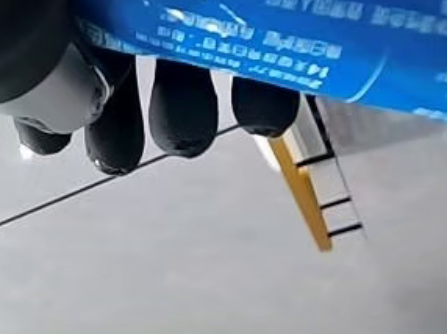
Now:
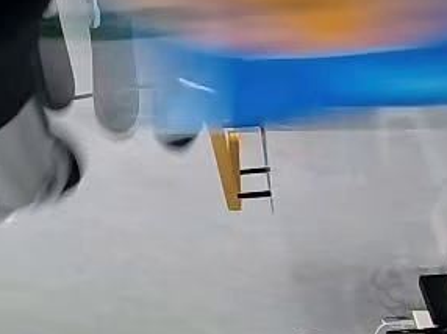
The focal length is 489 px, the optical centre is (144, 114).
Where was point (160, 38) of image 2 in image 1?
moved
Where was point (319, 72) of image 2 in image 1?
moved
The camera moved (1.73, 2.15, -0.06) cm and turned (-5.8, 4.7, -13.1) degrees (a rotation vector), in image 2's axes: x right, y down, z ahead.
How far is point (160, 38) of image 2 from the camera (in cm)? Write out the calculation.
Same point in image 1: it moved, so can't triangulate
Depth ≈ 11.3 cm
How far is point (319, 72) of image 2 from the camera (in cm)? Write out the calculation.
Same point in image 1: it moved, so can't triangulate
Depth ≈ 11.7 cm
